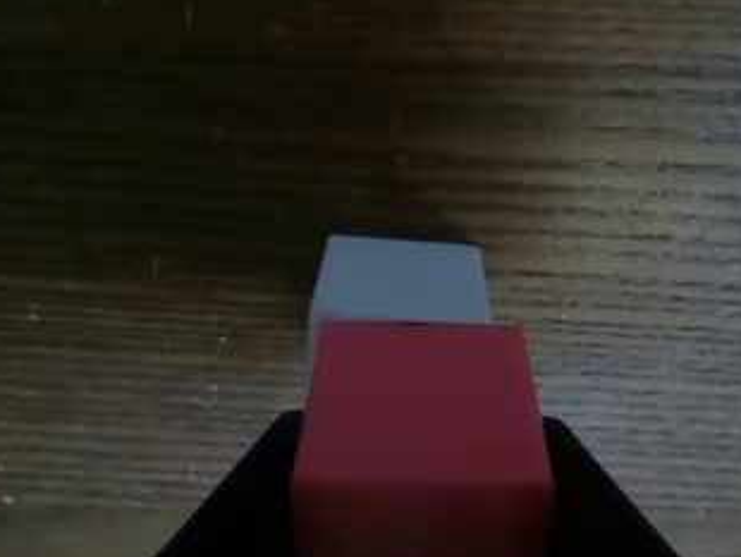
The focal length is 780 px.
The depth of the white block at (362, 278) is 0.116m.
